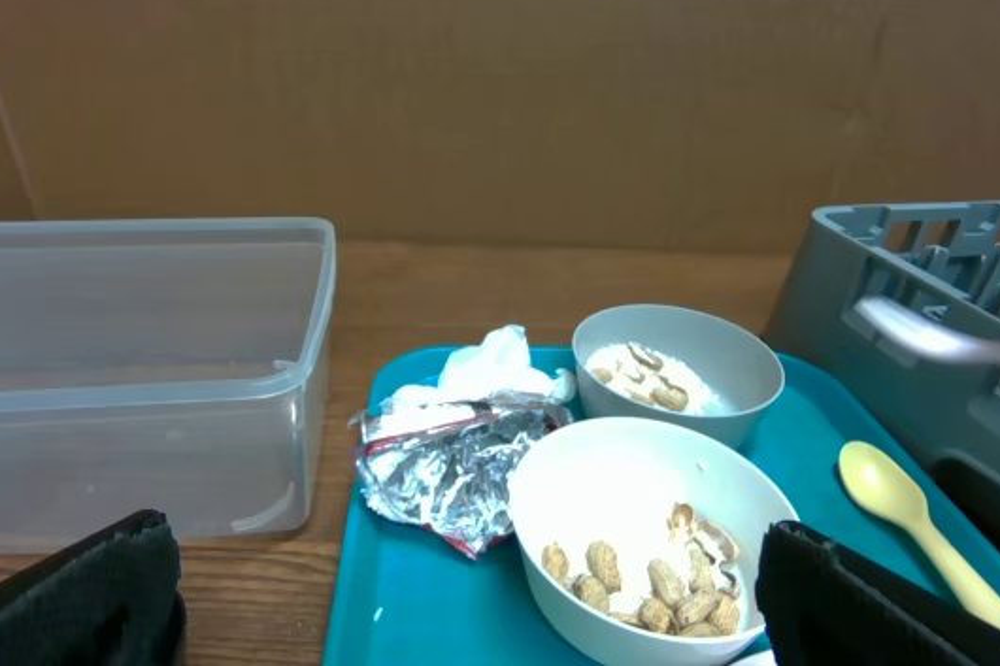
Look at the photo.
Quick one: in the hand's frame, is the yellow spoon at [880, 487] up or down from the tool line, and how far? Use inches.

5.6 down

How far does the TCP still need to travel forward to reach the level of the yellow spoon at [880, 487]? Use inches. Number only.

7.0

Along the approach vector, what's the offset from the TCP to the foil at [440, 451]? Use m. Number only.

0.178

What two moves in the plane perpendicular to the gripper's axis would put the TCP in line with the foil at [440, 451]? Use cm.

1.4 left, 11.9 down

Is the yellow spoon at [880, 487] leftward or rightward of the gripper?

right

